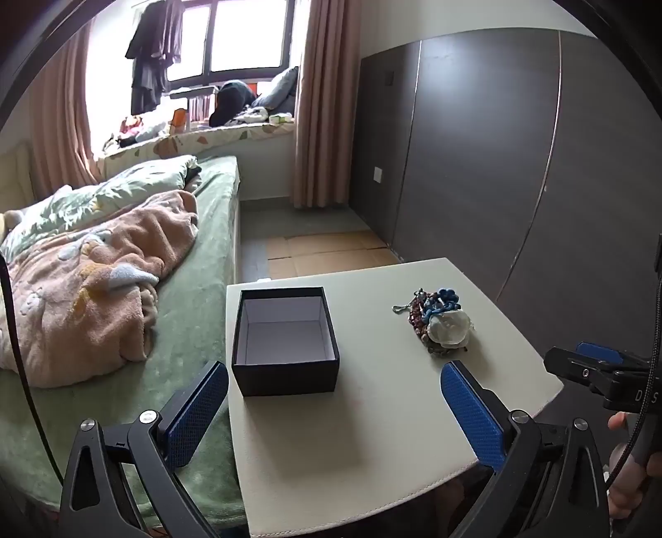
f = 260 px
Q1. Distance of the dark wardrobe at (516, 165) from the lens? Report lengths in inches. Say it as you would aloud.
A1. Twenty-two inches

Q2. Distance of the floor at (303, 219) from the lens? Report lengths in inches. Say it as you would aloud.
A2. Sixty-six inches

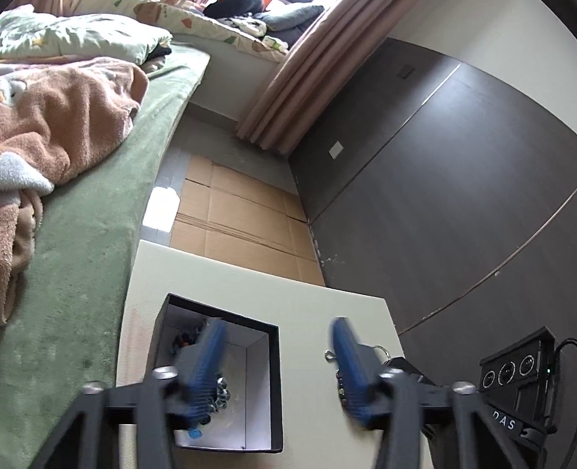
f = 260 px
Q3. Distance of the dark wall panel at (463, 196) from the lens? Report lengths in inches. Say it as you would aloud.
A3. Twenty-eight inches

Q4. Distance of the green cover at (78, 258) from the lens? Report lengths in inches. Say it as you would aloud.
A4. Eight inches

